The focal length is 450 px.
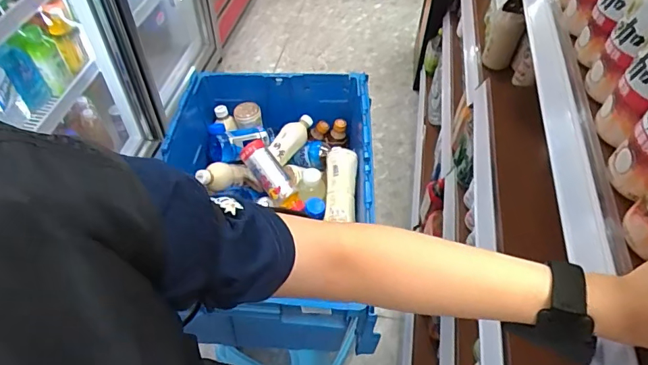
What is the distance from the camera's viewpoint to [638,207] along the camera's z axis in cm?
39.5

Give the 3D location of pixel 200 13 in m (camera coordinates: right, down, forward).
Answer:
(-0.614, -0.834, 2.244)

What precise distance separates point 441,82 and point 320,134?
2.526 feet

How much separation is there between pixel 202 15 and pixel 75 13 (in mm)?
963

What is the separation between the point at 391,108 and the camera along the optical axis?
6.832 feet

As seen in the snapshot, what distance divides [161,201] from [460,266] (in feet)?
0.712

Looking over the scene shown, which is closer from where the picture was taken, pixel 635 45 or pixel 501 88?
pixel 635 45

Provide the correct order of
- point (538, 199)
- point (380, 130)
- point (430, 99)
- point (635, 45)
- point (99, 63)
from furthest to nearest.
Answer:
point (380, 130)
point (430, 99)
point (99, 63)
point (538, 199)
point (635, 45)

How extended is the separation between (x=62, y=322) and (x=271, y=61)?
88.70 inches

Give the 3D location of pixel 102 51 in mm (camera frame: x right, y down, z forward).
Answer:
(-717, -424, 1469)

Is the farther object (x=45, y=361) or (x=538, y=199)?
(x=538, y=199)

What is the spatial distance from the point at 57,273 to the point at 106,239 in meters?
0.028

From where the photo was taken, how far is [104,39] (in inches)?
57.41

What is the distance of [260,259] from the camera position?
0.287m

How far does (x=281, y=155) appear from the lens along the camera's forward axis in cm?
104.2

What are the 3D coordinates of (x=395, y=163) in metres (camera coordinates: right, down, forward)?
(0.298, -0.080, 1.875)

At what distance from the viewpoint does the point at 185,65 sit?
6.929ft

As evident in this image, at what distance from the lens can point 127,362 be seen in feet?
0.714

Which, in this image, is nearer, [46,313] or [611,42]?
[46,313]

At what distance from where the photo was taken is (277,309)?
71.3 cm

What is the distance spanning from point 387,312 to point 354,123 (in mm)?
680

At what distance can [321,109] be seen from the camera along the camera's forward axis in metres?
1.124

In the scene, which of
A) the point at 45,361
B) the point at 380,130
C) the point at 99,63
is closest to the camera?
the point at 45,361
